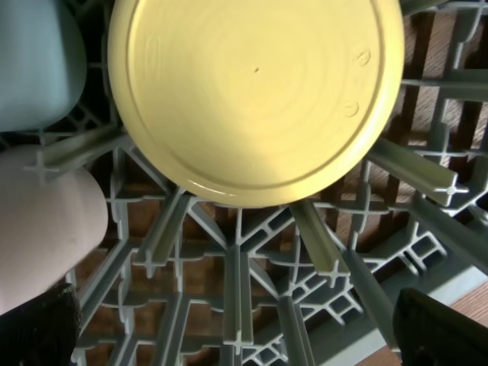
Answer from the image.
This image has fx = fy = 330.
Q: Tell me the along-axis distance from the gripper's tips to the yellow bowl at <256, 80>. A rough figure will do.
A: Approximately 0.04 meters.
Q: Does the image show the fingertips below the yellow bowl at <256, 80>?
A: Yes.
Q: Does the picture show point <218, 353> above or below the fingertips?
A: Below.
